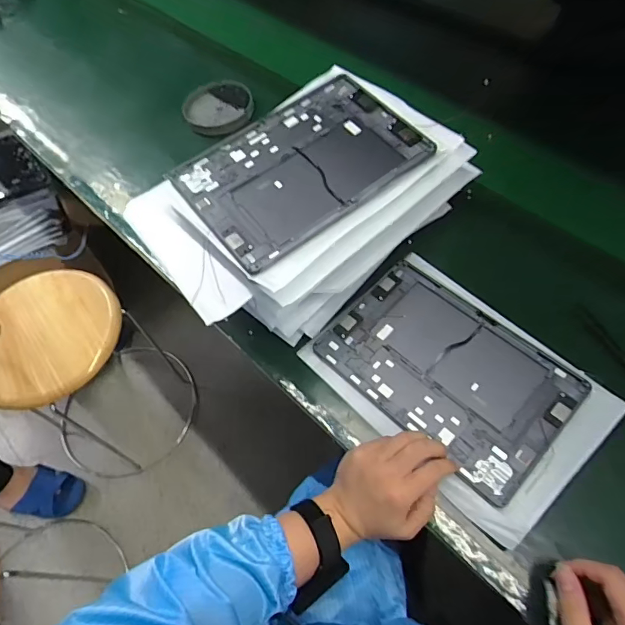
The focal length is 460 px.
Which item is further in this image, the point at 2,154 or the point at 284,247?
the point at 2,154

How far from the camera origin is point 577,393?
48.7 cm

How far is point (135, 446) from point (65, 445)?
177mm

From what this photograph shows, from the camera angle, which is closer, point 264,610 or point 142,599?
point 142,599

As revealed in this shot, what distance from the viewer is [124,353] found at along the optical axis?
1.373m

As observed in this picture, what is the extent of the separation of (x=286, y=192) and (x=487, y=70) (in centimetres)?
73.0

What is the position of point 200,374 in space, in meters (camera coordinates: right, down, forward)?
(-0.313, 0.174, 1.296)

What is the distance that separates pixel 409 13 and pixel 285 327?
1051 millimetres

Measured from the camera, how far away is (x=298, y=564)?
0.438 m

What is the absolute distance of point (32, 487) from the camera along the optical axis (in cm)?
115.3

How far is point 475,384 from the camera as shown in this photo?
506mm

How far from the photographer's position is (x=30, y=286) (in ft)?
3.270

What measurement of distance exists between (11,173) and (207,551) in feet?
4.322

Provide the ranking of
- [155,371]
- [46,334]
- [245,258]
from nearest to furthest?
[245,258] < [46,334] < [155,371]

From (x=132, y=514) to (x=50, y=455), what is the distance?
0.288m

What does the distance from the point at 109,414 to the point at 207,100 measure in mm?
917

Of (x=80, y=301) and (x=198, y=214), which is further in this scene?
(x=80, y=301)

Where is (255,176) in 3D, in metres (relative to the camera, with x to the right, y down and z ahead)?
(-0.064, -0.151, 0.516)

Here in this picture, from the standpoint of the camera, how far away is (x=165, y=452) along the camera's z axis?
126.8cm

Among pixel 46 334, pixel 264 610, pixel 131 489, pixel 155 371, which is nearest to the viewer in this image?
pixel 264 610

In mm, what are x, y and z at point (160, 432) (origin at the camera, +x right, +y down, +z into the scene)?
(-421, 333, 1283)

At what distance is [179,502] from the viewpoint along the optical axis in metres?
1.142

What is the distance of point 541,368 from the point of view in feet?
1.669
